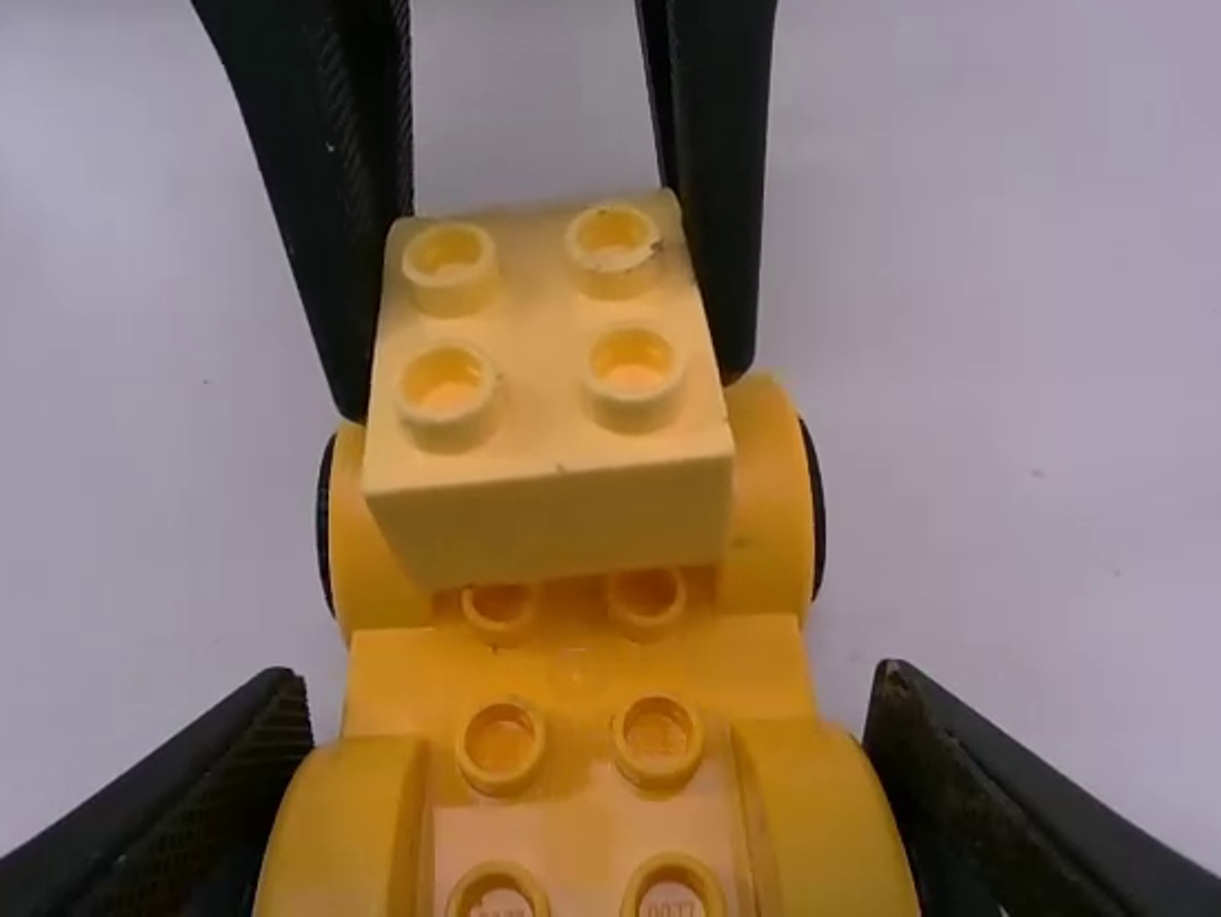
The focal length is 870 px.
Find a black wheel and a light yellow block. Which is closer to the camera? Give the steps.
Black wheel: pixel (811, 460), depth ≈ 10.7 cm
Light yellow block: pixel (549, 434), depth ≈ 7.8 cm
Compare the depths: 7.8 < 10.7
Answer: light yellow block
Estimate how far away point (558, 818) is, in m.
0.085
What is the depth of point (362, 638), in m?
0.096
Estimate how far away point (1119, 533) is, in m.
0.129
